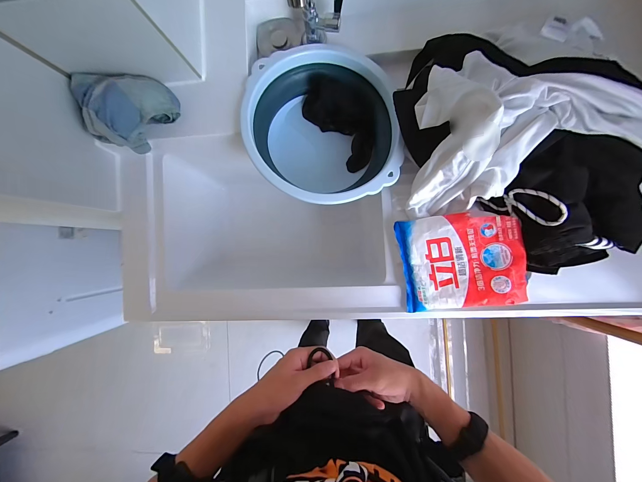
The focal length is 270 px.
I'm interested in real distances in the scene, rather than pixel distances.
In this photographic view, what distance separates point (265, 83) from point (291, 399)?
1.679 ft

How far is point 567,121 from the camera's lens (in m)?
0.38

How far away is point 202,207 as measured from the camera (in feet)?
2.13

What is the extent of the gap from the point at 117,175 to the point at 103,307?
1.632 feet

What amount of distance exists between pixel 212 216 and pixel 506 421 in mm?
1527

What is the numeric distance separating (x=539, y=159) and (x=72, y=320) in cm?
111.6

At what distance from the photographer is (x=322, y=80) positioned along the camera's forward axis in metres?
0.52

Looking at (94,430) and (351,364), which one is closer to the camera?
(351,364)

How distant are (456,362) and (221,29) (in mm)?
1681

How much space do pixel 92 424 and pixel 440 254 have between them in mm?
2361

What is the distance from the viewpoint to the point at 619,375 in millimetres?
846

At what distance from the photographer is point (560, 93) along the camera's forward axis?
0.36m

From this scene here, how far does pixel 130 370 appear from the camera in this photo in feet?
6.17

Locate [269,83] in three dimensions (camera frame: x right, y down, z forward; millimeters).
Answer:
(-94, -287, 492)

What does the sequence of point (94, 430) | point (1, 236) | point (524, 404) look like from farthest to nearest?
point (94, 430), point (524, 404), point (1, 236)

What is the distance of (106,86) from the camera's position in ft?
1.42

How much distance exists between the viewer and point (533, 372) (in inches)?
44.59

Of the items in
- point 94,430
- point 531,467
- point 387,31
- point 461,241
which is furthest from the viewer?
point 94,430

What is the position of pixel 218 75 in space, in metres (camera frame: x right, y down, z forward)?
(-0.222, -0.357, 0.585)

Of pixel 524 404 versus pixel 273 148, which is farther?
pixel 524 404

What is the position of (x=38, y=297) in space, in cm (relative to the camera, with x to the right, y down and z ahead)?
(-70.4, 14.0, 67.4)

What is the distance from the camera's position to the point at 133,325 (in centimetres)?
190.4

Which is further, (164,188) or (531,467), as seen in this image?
(164,188)
